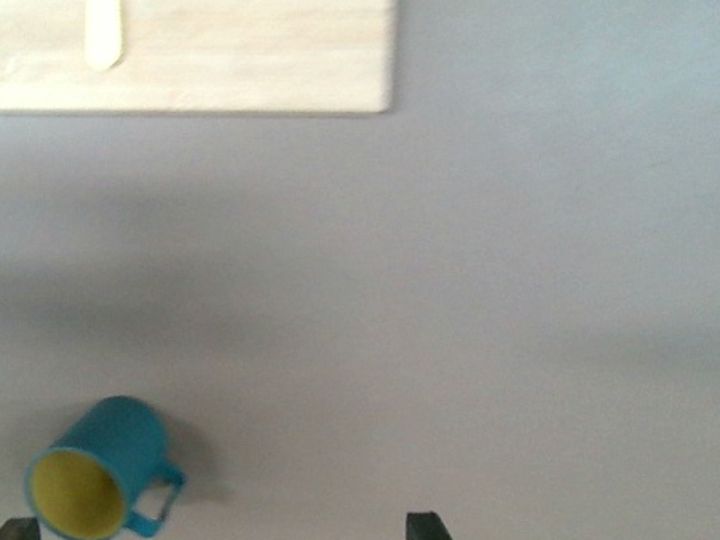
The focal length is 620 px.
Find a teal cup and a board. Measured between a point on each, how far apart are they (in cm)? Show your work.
Teal cup: pixel (85, 483), depth ~ 50.4 cm
Board: pixel (256, 11), depth ~ 41.3 cm
Offset across the image ~ 37.1 cm
Depth offset = 50.4 - 41.3 = 9.1 cm
Total distance = sqrt(offset across the image**2 + depth offset**2) = sqrt(37.1**2 + 9.1**2) = 38.2 cm
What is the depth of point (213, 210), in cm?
47.0
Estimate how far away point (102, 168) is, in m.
0.48
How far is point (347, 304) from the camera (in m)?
0.48
